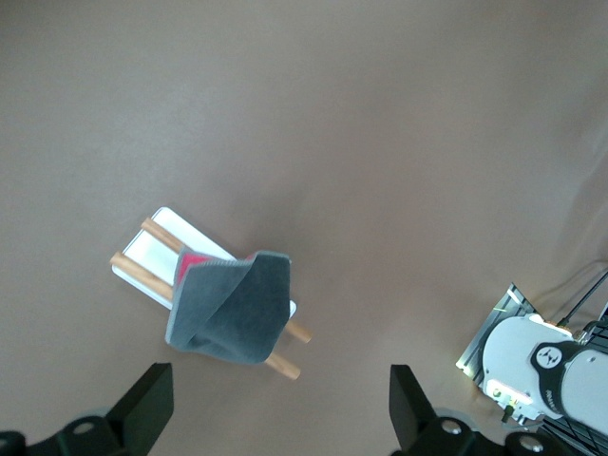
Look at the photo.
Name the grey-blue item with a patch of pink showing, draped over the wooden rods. A folded cloth or towel
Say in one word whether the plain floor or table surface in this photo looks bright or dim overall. Dim
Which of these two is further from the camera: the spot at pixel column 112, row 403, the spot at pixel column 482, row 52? spot at pixel column 482, row 52
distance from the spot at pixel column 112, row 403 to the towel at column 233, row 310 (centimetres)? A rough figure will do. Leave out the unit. 24
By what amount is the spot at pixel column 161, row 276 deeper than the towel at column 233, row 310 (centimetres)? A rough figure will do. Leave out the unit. 9
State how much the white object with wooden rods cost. I can't tell its price from the photo.
